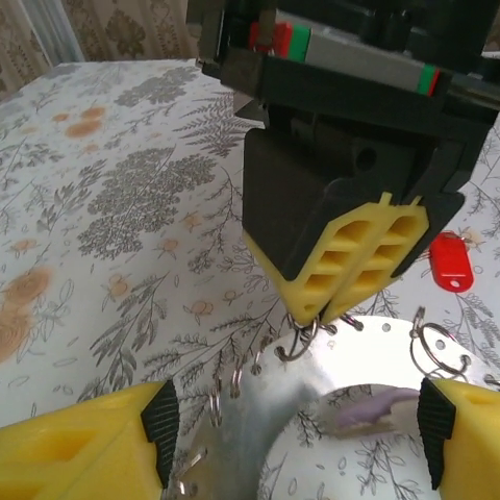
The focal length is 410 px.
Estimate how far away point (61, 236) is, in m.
0.313
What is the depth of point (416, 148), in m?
0.106
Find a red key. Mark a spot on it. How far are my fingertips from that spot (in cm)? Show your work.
Where the fingertips would meet: pixel (298, 399), depth ≈ 9.4 cm
Red key: pixel (448, 254), depth ≈ 25.8 cm
Ahead = object depth - fingertip depth = 25.8 - 9.4 = 16.4 cm
Right of the fingertips ≈ 9.9 cm
Down from the fingertips ≈ -3.2 cm
Total distance = sqrt(ahead^2 + right^2 + down^2) = sqrt(16.4^2 + 9.9^2 + (-3.2)^2) = 19.4 cm
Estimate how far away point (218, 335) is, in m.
0.233
